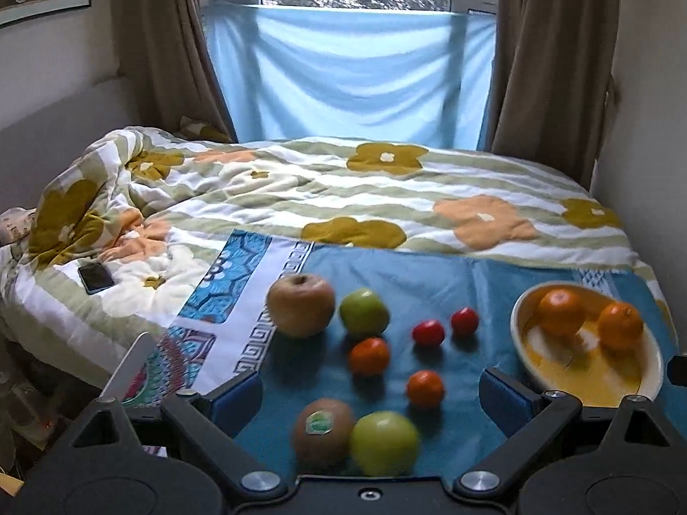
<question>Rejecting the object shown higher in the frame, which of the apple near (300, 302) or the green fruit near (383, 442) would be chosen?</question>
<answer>the green fruit</answer>
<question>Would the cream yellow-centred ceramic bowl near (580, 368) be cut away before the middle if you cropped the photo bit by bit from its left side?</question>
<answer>no</answer>
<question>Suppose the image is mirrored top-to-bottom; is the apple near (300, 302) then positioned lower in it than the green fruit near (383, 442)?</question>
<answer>yes</answer>
